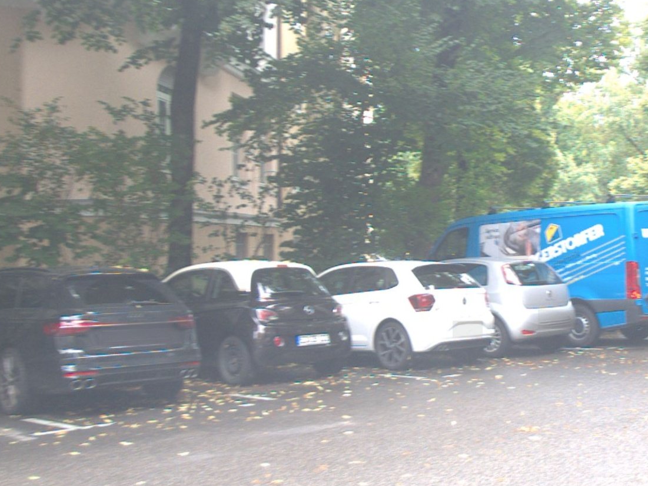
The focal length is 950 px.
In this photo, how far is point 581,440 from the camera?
7.62 metres

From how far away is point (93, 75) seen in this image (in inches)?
778

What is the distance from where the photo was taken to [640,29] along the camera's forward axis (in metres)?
32.2

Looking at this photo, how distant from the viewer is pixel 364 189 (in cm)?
1766

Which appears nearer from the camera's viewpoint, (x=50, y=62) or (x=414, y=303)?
(x=414, y=303)

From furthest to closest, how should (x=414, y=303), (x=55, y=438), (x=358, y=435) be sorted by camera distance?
(x=414, y=303) > (x=55, y=438) > (x=358, y=435)

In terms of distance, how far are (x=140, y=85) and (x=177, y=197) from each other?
678 centimetres

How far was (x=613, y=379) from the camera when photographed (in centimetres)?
1129

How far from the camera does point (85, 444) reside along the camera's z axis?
7.85m

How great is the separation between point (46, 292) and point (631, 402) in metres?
5.84

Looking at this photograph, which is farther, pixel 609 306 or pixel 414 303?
pixel 609 306

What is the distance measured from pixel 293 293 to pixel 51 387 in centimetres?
335

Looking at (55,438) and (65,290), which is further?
(65,290)

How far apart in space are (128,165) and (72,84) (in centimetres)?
599

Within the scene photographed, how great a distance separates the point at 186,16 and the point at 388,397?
8.25 metres

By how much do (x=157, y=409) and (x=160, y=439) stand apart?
6.20 feet

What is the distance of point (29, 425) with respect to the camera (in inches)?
357

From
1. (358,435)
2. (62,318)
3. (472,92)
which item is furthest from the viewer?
(472,92)

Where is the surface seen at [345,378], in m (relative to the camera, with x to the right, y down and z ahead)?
(0.28, 1.64, 12.14)

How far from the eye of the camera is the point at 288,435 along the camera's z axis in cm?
806

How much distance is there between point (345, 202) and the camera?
17.7m

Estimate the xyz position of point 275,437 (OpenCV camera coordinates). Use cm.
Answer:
(-39, 152, 787)

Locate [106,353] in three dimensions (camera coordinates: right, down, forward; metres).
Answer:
(-2.07, 1.01, 9.38)
